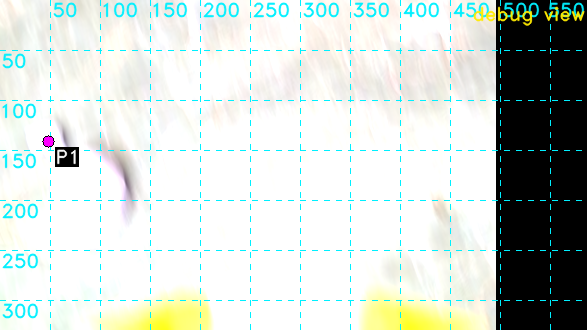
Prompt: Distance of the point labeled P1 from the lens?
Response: 32.5 cm

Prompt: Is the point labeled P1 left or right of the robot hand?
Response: left

